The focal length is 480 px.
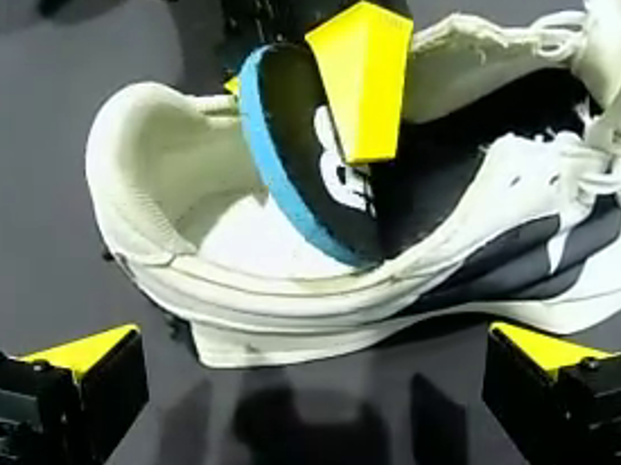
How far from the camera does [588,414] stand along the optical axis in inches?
2.59

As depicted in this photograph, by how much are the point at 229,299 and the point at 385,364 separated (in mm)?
92

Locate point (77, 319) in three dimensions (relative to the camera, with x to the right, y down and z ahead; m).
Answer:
(-0.115, 0.047, 0.218)

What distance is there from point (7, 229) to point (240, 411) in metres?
0.170

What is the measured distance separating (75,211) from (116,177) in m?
0.151

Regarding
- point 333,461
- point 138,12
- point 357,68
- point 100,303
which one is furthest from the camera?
point 138,12

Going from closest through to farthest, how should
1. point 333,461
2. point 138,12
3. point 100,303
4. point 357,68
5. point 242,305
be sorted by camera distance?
point 357,68 < point 242,305 < point 333,461 < point 100,303 < point 138,12

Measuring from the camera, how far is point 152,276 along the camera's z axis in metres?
0.133

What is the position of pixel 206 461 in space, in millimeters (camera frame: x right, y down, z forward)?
(-44, 101, 188)

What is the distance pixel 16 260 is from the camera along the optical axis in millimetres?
233

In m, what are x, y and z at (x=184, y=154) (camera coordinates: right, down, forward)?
(-0.038, -0.023, 0.140)

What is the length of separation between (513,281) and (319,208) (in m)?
0.073

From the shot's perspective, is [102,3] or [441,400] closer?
[441,400]

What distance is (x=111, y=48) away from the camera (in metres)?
0.285

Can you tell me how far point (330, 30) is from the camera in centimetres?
11.4

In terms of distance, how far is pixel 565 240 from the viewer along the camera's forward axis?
14.2cm

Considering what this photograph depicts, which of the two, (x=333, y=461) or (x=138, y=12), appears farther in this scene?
(x=138, y=12)

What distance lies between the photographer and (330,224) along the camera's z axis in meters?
0.112

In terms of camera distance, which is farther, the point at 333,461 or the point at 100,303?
the point at 100,303

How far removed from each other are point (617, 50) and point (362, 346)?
14.8cm

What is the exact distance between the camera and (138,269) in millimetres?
133

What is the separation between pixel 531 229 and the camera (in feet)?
0.413
